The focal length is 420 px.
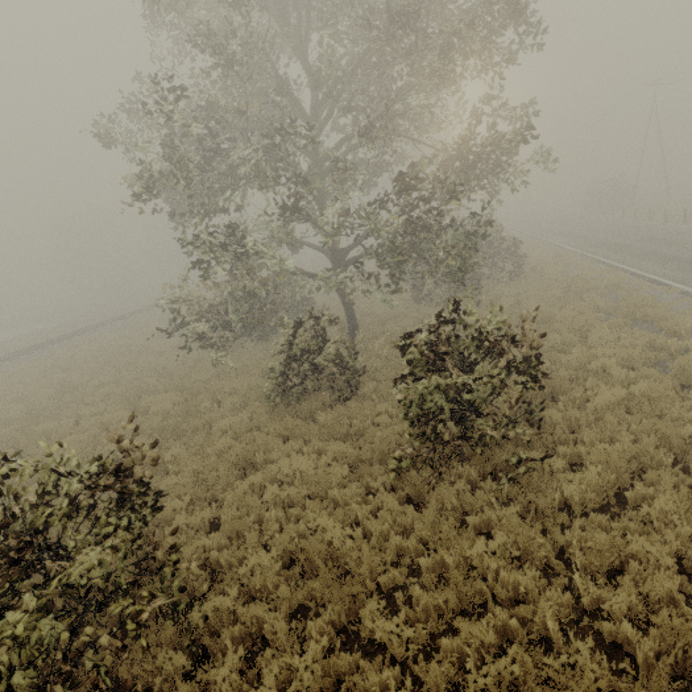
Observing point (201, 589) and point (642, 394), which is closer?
point (201, 589)

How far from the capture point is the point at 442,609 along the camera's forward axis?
5456 millimetres

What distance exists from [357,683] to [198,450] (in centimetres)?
742

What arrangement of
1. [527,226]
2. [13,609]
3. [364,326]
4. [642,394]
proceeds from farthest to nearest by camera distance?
[527,226], [364,326], [642,394], [13,609]

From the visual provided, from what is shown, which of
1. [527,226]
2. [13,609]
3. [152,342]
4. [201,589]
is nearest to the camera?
[13,609]

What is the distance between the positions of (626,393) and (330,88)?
1411 cm

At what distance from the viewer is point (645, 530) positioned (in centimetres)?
587

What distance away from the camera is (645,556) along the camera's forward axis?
5.32 meters

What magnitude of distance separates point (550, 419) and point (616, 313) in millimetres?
7266

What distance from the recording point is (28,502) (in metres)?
5.09

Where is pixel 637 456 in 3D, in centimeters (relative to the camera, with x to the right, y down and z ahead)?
(509, 193, 725)

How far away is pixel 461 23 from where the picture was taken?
37.4ft

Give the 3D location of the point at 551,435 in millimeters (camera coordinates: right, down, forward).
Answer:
(4240, 1841, 8590)

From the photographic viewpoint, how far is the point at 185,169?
1103cm

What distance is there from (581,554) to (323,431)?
5.76m

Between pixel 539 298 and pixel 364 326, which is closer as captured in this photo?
pixel 539 298

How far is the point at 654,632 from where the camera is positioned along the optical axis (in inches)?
174

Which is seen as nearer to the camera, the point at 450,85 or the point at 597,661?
the point at 597,661

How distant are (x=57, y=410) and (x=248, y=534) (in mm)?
13090

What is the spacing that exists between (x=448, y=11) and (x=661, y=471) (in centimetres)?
1277

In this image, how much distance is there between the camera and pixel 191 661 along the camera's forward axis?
17.3 feet

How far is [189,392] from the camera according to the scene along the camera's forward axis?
49.4 ft

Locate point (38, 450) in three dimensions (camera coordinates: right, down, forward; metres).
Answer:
(-9.13, 3.10, 12.95)
